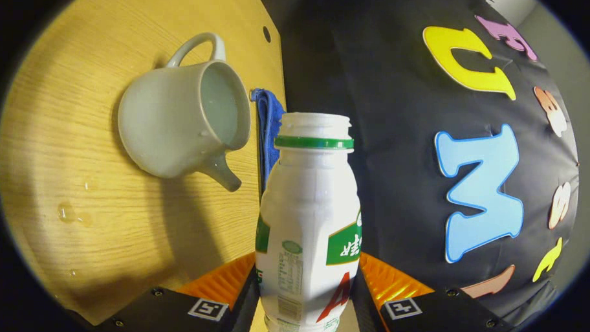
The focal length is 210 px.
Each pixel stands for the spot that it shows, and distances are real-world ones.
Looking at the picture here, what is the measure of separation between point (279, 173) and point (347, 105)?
44.1 centimetres

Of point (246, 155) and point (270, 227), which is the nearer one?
point (270, 227)

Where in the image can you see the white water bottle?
(309, 231)

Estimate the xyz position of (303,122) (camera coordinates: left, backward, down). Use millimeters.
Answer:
(-4, -87, -21)

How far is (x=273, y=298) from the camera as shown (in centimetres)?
9.5

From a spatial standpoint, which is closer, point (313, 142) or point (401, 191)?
point (313, 142)

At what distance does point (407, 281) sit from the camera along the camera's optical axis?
81mm

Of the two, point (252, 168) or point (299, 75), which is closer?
point (252, 168)

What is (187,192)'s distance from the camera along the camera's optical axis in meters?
0.16

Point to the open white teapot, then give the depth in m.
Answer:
(186,118), 0.088 m

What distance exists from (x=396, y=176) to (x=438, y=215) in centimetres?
15.5

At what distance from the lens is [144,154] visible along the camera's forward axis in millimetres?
97

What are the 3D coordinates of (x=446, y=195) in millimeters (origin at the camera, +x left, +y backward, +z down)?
(-351, -383, 79)

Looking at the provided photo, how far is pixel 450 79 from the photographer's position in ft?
1.27

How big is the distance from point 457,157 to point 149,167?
1.798 feet

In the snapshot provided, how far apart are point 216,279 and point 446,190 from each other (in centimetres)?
49.1

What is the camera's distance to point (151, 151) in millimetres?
97

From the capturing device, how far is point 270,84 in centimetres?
44.4

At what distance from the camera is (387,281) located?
0.276ft
